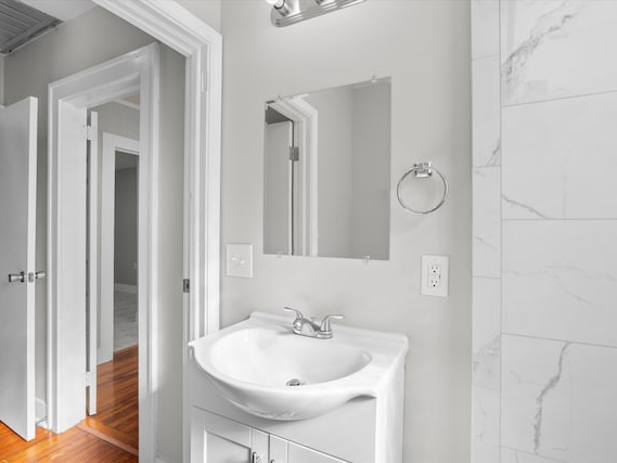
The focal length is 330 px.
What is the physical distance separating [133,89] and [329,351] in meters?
1.70

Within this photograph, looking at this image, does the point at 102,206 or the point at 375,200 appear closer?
the point at 375,200

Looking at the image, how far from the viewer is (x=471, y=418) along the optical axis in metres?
0.94

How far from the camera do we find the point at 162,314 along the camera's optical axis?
159 cm

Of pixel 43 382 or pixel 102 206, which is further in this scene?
pixel 102 206

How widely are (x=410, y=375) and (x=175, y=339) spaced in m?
1.06

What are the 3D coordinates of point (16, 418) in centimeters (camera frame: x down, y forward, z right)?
(108, 199, -169)

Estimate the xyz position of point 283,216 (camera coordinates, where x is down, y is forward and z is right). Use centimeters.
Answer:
(-6, 131, -10)

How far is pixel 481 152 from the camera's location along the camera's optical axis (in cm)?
92

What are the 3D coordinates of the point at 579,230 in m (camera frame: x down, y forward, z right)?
(0.00, 0.81, 0.67)

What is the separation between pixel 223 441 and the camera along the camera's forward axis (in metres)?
0.99

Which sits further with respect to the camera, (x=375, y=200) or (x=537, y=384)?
(x=375, y=200)

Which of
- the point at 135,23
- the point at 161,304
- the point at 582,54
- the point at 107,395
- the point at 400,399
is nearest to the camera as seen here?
the point at 582,54

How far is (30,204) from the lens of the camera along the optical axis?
1851 millimetres

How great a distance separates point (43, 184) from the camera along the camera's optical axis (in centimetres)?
214

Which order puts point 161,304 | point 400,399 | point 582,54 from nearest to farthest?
point 582,54 < point 400,399 < point 161,304

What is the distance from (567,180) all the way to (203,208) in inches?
48.8

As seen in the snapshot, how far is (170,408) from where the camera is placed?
1568mm

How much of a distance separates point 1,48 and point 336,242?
2.87 m

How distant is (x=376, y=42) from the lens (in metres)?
1.11

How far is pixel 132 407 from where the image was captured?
2281 mm

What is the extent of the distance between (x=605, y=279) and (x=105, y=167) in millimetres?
3227

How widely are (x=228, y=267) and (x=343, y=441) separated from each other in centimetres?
85
